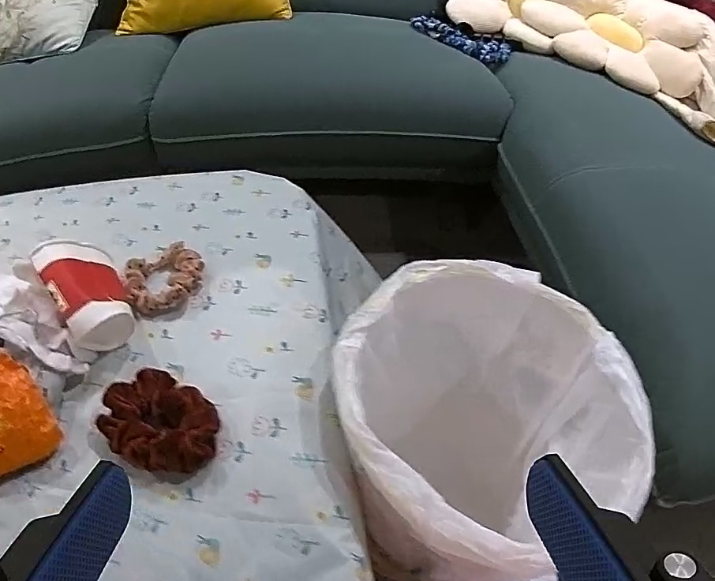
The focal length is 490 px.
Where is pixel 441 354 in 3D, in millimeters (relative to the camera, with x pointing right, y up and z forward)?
(83, -63, 477)

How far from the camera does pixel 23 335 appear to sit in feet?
1.018

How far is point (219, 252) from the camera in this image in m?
0.440

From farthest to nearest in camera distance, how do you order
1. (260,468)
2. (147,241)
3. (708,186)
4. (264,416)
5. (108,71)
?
(108,71)
(708,186)
(147,241)
(264,416)
(260,468)

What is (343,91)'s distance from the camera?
0.857 meters

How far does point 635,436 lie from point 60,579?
0.376 meters

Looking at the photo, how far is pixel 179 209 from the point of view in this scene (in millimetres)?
478

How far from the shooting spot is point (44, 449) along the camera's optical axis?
27.1 centimetres

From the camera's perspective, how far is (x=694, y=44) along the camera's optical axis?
97.1 cm

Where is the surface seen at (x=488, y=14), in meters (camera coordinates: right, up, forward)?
(0.356, 0.745, 1.136)

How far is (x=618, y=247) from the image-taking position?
619 mm

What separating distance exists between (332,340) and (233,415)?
101 mm

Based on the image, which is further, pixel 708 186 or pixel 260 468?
pixel 708 186

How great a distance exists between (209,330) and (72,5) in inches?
41.17

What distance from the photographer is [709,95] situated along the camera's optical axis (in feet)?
3.072

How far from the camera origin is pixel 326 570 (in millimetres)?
261

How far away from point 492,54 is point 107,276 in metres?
0.987

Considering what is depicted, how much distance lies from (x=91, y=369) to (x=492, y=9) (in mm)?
1289

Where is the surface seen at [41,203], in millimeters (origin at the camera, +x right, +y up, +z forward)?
(-360, 108, 473)

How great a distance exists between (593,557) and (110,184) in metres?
0.564

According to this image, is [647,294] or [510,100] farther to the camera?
[510,100]

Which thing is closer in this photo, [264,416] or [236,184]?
[264,416]

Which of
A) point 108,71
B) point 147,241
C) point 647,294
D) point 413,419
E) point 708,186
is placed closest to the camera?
point 147,241
